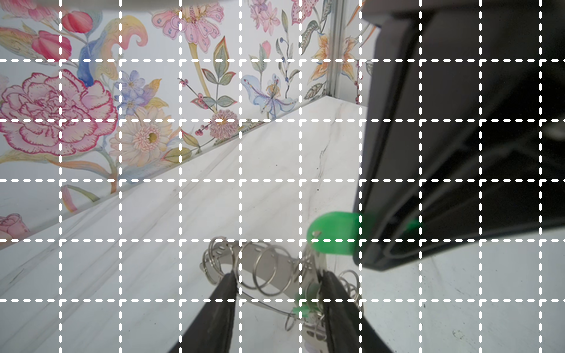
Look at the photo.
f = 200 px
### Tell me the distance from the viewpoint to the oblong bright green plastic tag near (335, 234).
7.9 centimetres.

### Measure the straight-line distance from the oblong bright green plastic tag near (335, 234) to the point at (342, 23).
My estimate is 78.9 centimetres.

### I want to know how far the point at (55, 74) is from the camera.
32.5 centimetres, roughly.

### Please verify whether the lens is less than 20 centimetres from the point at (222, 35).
No.

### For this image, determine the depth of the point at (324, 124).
I'd say 58.0 centimetres.

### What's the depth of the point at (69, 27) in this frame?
Roughly 31.5 centimetres from the viewpoint.

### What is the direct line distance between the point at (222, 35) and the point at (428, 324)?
Looks like 60.1 centimetres.

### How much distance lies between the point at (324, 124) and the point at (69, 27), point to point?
Approximately 54.4 centimetres.

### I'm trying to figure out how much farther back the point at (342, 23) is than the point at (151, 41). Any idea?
27.8 centimetres farther.

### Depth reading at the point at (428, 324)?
It's about 21.9 centimetres away.

